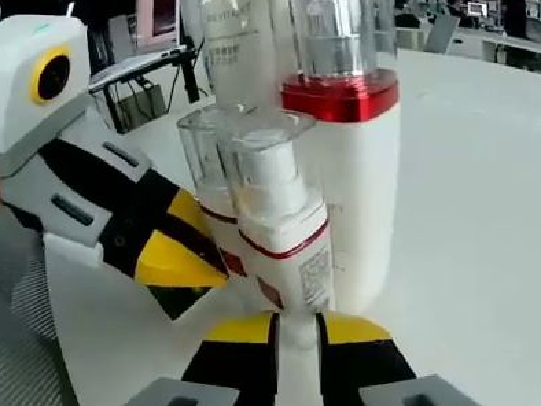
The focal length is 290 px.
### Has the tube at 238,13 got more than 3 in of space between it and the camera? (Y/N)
Y

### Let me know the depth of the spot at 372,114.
Around 85 mm.

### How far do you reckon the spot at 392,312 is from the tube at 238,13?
Straight line: 173 mm.

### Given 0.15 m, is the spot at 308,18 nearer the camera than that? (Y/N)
Y

